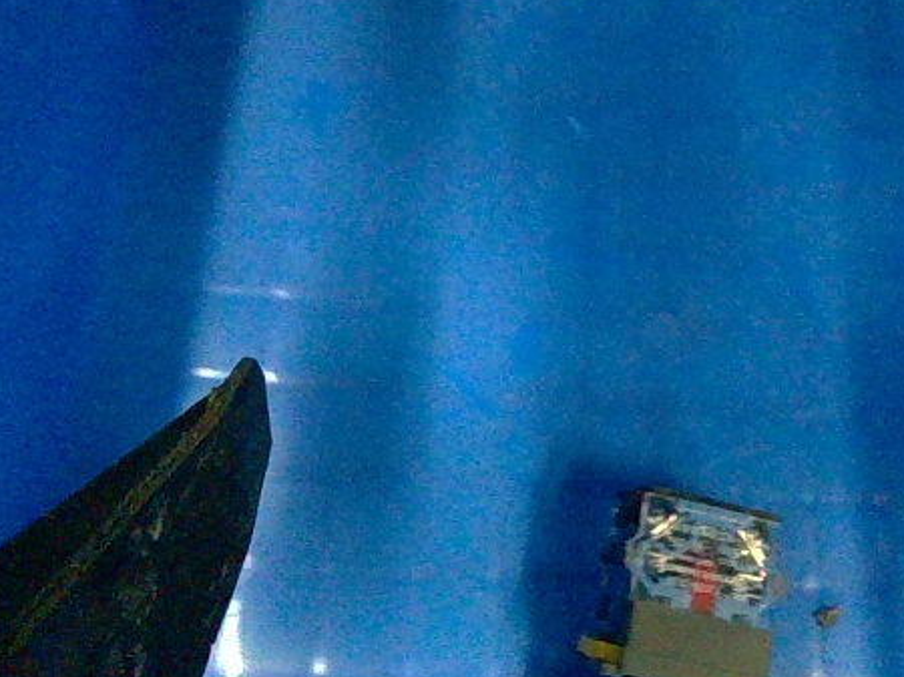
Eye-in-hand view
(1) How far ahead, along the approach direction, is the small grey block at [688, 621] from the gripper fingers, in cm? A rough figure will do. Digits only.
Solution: 3
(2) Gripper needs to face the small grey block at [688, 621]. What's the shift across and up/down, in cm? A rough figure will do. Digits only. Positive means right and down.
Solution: 3, 9
